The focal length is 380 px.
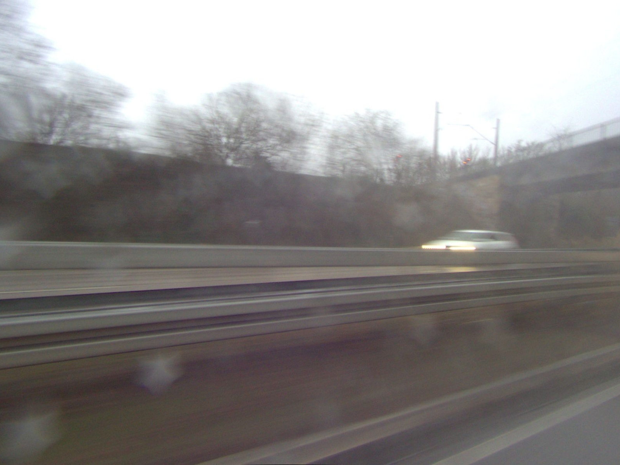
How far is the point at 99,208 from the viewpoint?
19.1 m

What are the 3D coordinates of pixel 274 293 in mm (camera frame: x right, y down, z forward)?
(-368, 615, 3963)

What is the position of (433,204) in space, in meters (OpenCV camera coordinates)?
(9.92, -2.19, 31.44)

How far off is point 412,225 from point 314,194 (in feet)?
28.4

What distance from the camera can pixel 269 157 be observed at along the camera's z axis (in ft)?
80.0

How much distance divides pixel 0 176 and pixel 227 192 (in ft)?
40.9

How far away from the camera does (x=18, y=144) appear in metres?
19.1

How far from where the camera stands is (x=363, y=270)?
4.54 metres

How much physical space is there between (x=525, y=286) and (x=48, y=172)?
19.5 metres

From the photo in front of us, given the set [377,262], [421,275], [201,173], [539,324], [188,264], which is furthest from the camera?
[201,173]

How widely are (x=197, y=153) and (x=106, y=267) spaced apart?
1814cm

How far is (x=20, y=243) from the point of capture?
15707 mm

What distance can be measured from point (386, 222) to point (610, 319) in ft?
70.7

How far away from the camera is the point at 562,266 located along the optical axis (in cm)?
738

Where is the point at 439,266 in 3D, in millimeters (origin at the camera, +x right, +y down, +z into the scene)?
(1829, 464, 5505)

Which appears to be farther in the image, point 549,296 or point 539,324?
point 549,296

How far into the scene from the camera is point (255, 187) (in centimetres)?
2363

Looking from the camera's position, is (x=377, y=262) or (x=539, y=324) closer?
(x=377, y=262)

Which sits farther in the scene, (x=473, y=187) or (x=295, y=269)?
(x=473, y=187)

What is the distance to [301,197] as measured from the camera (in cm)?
2439

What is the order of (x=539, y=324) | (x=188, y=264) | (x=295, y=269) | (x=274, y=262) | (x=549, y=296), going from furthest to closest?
(x=549, y=296) > (x=539, y=324) > (x=295, y=269) > (x=274, y=262) > (x=188, y=264)

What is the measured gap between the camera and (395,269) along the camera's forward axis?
5.25m

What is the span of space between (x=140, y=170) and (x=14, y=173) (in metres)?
7.11
